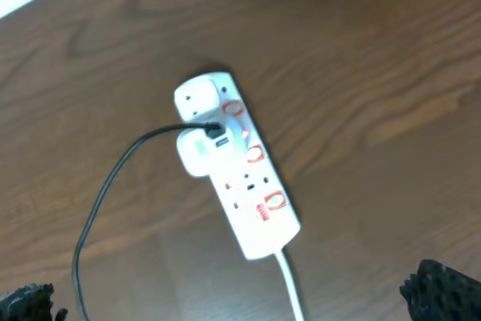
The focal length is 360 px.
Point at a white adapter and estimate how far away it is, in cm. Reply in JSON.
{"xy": [224, 155], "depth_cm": 36.3}
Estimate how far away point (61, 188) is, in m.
0.453
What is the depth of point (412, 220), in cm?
38.0
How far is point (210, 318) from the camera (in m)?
0.407
